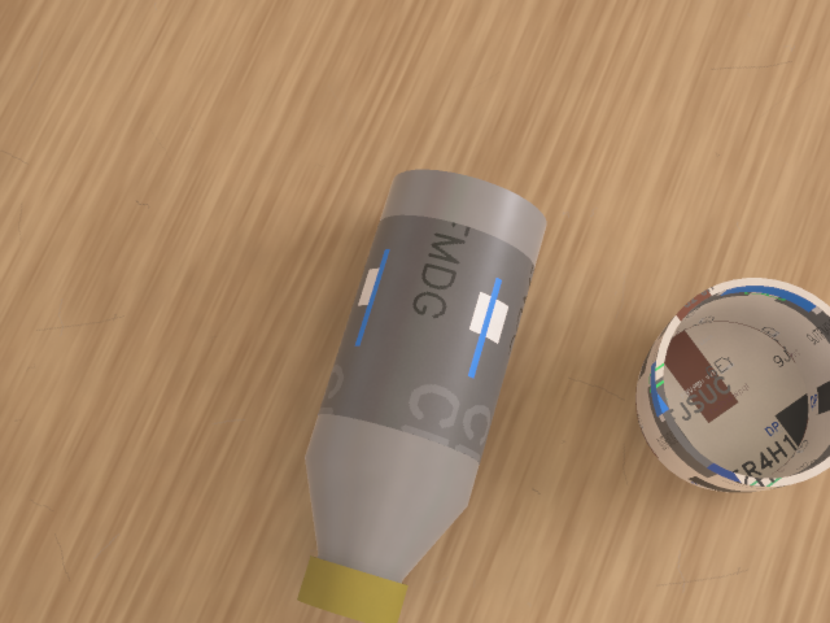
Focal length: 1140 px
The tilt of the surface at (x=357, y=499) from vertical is 61 deg.
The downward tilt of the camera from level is 77 deg.
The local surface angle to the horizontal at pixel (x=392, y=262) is 38 deg.
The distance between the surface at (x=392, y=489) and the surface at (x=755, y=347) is 13.5 centimeters.
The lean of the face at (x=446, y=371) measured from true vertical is 69 deg.
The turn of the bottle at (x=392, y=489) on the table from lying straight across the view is 74 deg.
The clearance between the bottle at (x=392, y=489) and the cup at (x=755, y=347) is 4.1 centimeters.
